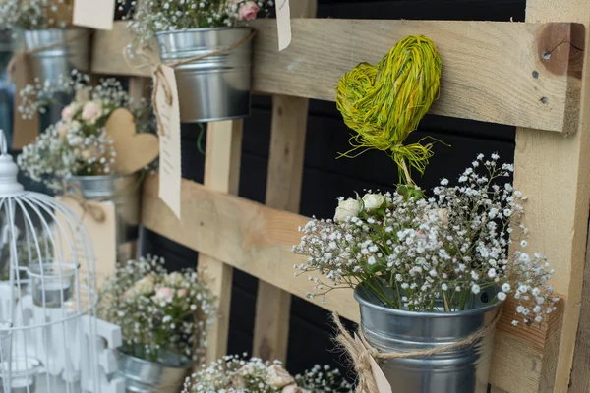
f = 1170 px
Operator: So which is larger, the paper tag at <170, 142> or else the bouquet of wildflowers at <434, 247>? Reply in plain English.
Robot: Comparing the paper tag at <170, 142> with the bouquet of wildflowers at <434, 247> by longest dimension, the larger is the bouquet of wildflowers.
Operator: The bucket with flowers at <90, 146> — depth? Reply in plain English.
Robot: The bucket with flowers at <90, 146> appears at a camera distance of 1.78 m.
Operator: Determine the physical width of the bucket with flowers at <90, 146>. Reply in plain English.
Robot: Measured across, the bucket with flowers at <90, 146> comes to 0.21 m.
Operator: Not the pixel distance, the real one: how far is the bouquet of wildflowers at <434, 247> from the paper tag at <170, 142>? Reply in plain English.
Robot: The distance from the bouquet of wildflowers at <434, 247> to the paper tag at <170, 142> is 0.50 m.
